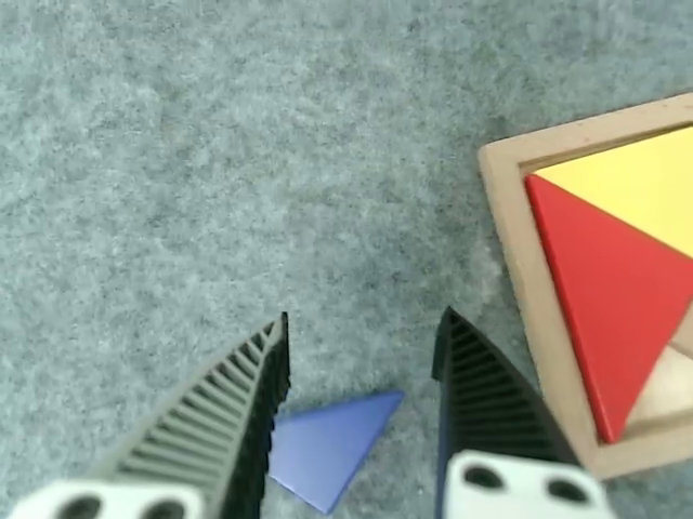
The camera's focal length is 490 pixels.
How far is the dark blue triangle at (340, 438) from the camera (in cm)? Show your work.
Real size ≈ 2.7 cm
Endpoints: (298, 412), (366, 455)
Apparent size = sqrt((366 - 298)^2 + (455 - 412)^2) = 80 px
Distance from the camera = focal length * real size / apparent size = 490 * 2.7 / 80 = 16.5 cm
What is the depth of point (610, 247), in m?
0.17
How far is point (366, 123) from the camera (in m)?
0.19
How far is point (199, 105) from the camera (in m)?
0.19
